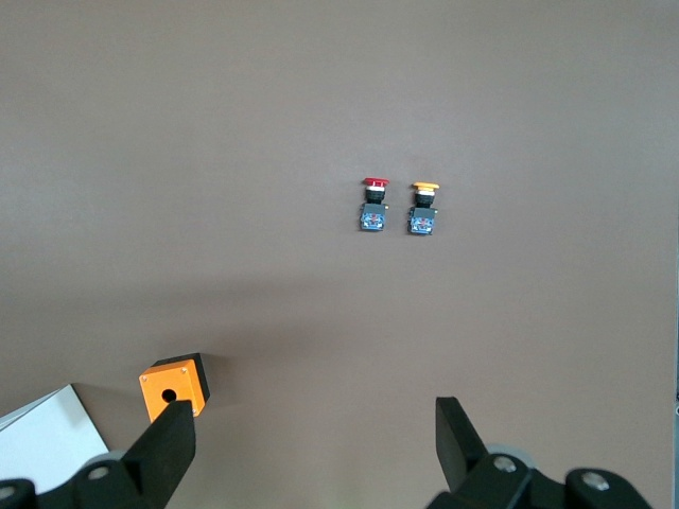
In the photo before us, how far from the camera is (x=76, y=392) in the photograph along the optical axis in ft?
2.138

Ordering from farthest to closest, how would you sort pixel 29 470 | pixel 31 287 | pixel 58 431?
1. pixel 31 287
2. pixel 58 431
3. pixel 29 470

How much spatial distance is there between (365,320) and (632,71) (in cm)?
57.0

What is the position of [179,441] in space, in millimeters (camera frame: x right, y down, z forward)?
(-55, 63, 137)

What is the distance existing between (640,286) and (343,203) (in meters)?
0.508

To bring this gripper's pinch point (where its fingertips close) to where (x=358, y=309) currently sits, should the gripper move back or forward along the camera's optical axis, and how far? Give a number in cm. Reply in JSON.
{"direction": "forward", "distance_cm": 49.2}

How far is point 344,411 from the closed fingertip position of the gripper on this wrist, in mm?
546

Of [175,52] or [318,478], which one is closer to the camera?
[175,52]

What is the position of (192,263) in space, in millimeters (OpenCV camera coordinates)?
(-233, 11, 639)

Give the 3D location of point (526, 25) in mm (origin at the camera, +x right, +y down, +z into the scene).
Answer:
(282, -351, 619)

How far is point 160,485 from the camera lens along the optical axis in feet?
0.404

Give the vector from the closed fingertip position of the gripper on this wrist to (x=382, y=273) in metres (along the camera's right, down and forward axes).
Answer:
(0.075, -0.033, 0.488)

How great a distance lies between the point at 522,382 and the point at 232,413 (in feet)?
1.576

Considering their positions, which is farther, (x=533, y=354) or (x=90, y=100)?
(x=533, y=354)

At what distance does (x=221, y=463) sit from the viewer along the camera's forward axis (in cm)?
67.4

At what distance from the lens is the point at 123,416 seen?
660mm

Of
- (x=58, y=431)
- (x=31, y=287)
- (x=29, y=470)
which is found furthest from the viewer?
(x=31, y=287)

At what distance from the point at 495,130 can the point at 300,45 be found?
325mm

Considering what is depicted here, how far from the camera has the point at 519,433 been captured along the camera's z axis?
68.8 centimetres

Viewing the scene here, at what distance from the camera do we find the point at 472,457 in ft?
0.374

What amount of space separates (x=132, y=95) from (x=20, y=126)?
0.173 meters

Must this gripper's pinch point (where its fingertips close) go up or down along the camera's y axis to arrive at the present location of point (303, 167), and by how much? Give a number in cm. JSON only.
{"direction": "up", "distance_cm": 19.7}

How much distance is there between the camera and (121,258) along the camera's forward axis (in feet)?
2.083

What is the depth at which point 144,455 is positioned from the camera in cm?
11.4

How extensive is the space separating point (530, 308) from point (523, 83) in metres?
0.355

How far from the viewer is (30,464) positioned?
20.53 inches
